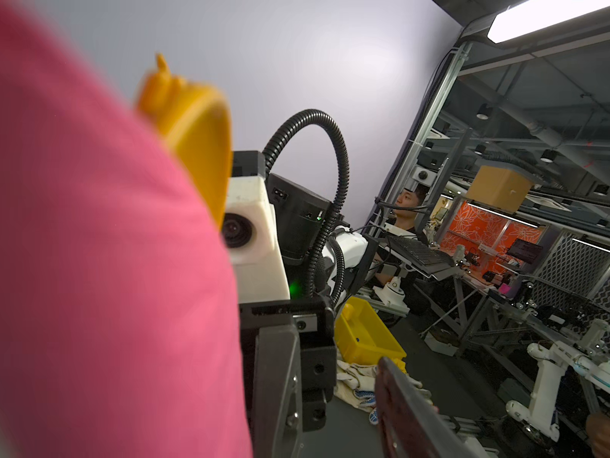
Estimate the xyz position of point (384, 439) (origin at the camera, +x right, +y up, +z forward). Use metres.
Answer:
(0.025, -0.062, 0.082)

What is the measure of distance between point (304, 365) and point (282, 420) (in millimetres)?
52

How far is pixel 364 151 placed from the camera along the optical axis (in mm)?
699

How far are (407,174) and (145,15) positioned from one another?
0.695 metres

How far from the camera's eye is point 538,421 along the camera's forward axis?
70.1cm

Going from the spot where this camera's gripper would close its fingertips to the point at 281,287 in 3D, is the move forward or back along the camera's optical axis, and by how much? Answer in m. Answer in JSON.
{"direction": "forward", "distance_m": 0.056}

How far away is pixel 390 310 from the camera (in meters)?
1.351

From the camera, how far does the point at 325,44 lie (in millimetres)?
586

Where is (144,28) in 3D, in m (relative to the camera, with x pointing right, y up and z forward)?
(-0.321, 0.374, 0.495)

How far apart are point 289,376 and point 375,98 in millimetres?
684

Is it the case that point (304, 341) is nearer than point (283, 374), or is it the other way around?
point (283, 374)

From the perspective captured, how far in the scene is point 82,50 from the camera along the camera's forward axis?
486mm

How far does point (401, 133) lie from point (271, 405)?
733 millimetres

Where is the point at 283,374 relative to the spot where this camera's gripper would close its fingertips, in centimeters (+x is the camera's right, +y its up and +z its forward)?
(-0.6, -1.1, 2.1)

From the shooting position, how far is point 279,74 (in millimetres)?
584

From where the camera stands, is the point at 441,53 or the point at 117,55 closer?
the point at 117,55

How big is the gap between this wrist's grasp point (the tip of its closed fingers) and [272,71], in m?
0.621

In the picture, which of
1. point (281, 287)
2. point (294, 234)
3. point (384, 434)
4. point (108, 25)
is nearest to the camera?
point (384, 434)

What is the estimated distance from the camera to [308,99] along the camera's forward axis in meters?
0.618

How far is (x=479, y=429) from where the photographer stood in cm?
77.9

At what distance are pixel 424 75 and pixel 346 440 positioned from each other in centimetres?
85.0

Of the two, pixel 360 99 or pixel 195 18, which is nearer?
pixel 195 18

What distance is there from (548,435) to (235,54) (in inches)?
45.56

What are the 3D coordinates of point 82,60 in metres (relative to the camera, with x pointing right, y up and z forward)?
(-0.445, 0.314, 0.491)

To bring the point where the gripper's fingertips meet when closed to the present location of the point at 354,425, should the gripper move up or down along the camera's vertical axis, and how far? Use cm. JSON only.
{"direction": "down", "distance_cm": 39.9}

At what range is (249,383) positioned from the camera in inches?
4.90

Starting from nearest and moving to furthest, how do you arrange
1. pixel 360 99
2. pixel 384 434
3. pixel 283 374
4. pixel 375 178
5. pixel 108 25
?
pixel 384 434
pixel 283 374
pixel 108 25
pixel 360 99
pixel 375 178
